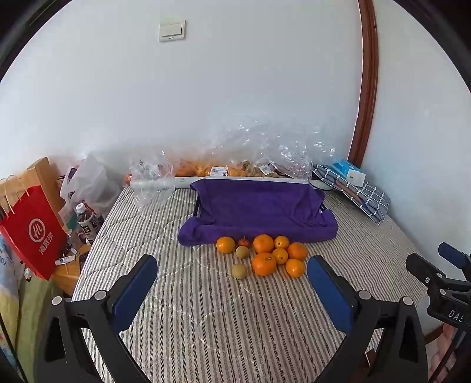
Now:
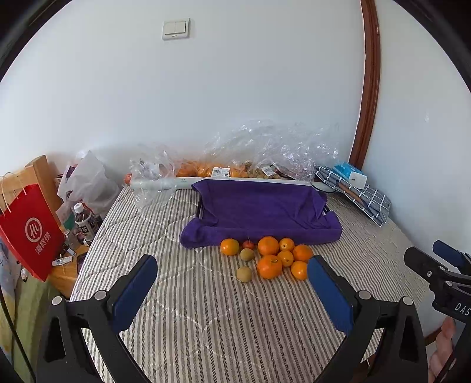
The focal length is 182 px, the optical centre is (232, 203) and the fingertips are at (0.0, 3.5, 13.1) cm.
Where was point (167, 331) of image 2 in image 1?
[164, 325]
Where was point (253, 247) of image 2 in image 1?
[248, 244]
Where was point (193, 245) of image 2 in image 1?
[190, 243]
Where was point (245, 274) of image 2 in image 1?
[239, 271]
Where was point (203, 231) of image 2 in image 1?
[201, 230]
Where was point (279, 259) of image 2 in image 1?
[273, 256]
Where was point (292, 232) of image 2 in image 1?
[289, 230]
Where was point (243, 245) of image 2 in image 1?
[238, 243]
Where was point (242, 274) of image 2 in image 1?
[237, 271]
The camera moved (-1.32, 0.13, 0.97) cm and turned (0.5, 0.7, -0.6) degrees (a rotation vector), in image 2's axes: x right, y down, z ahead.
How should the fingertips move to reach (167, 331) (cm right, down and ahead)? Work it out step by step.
Match in image 1: (164, 325)
Lens distortion: too large to triangulate
Depth ≈ 20.0 cm
Right of the camera ≈ -9.2 cm
Down from the camera ≈ 18.1 cm
From the fingertips = (right, down, depth) - fingertips = (-9.2, 18.1, 20.0) - (0.0, 3.5, 13.1) = (-9.2, 14.6, 6.9) cm
Is that point where the fingertips would close? no
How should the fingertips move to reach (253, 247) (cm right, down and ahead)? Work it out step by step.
Match in image 1: (248, 244)
Lens distortion: small
Corrected for the turn = (248, 244) rotated by (-0.5, -0.7, 0.6) degrees = (245, 246)
Parallax in x = 245 - 253 = -8 px, too small to triangulate
Depth ≈ 33.8 cm
Right of the camera = (x - centre x) * depth / focal length = (253 - 232) * 33.8 / 182 = 3.9 cm
Down from the camera = (y - centre y) * depth / focal length = (247 - 203) * 33.8 / 182 = 8.2 cm
From the fingertips = (right, down, depth) - fingertips = (3.9, 8.2, 33.8) - (0.0, 3.5, 13.1) = (3.9, 4.7, 20.7) cm
Is that point where the fingertips would close? no
